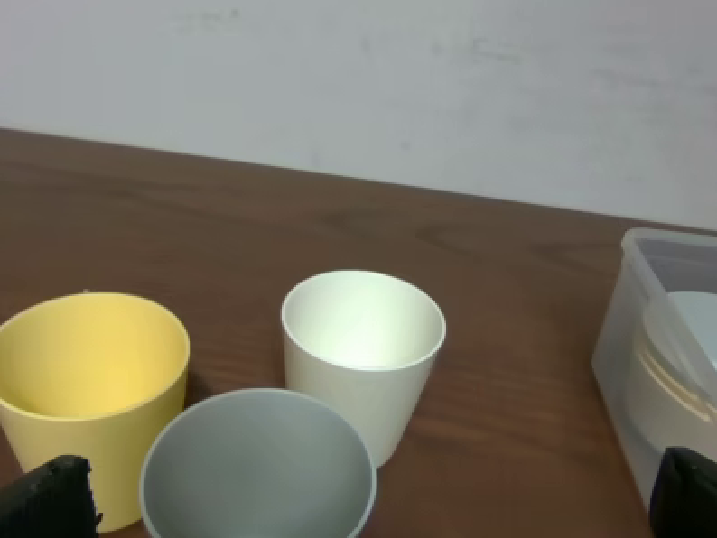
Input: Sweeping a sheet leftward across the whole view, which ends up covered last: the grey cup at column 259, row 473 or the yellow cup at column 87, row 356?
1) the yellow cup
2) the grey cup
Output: 1
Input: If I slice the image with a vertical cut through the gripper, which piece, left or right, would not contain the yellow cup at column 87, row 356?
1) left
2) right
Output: 2
